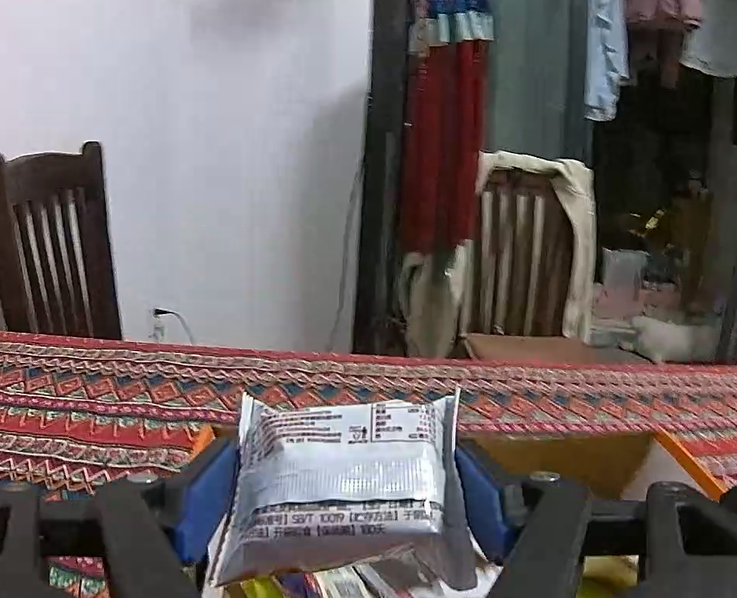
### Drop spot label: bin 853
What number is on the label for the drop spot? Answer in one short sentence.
The drop spot is labelled bin 853.

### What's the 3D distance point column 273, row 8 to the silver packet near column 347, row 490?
1.88 metres

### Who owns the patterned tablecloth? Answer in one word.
Unknown

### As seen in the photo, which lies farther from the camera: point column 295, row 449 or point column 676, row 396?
point column 676, row 396

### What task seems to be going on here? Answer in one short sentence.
A gripper is holding a packet over an open box, either picking it up or putting it in.

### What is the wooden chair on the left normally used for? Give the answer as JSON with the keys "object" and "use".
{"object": "wooden chair", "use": "sitting"}

